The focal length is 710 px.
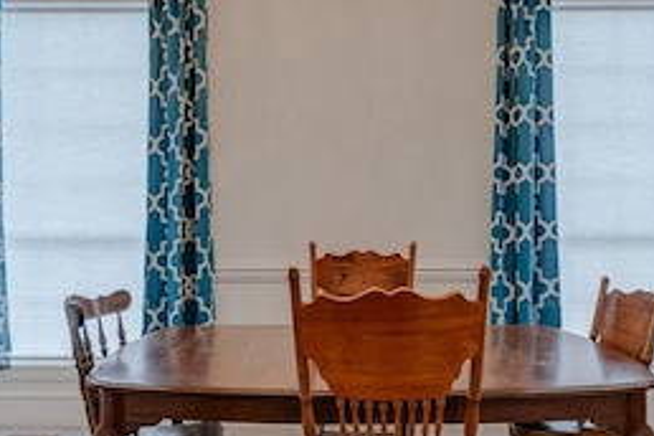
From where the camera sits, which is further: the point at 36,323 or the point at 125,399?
the point at 36,323

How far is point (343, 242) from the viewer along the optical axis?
4130 millimetres

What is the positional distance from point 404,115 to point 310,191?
27.5 inches

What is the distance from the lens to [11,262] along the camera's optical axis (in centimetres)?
414

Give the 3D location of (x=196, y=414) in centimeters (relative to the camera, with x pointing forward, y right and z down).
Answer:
(188, -34, 52)

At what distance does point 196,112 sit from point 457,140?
1.50 m

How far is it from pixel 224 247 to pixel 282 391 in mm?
2365

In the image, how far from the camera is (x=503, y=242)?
399 cm

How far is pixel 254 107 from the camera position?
13.5 ft

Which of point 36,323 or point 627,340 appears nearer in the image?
point 627,340

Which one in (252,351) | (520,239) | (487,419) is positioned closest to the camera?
(487,419)

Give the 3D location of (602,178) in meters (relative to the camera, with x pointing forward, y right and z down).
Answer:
(4.13, 1.59, -0.23)

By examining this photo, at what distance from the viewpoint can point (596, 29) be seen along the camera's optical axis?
4.11 m

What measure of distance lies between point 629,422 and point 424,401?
1.98 feet

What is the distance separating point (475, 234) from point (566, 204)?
1.83ft

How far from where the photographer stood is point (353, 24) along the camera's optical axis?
4.12m

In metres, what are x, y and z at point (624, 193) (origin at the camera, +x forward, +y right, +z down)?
(4.14, 1.72, -0.14)

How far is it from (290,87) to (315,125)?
26 cm

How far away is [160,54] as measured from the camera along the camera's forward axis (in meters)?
4.00

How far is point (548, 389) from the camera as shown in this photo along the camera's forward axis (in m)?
1.82

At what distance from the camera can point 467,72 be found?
4123 millimetres

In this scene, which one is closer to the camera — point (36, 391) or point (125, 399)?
point (125, 399)

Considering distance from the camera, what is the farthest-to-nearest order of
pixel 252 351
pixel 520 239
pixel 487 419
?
1. pixel 520 239
2. pixel 252 351
3. pixel 487 419
